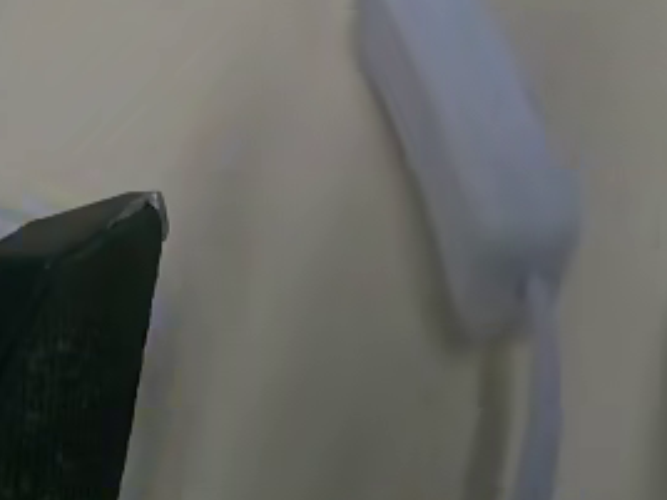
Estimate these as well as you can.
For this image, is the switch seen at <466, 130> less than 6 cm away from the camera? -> Nope.
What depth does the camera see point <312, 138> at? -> 16.1 cm.
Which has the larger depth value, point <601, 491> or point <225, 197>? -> Point <225, 197>.
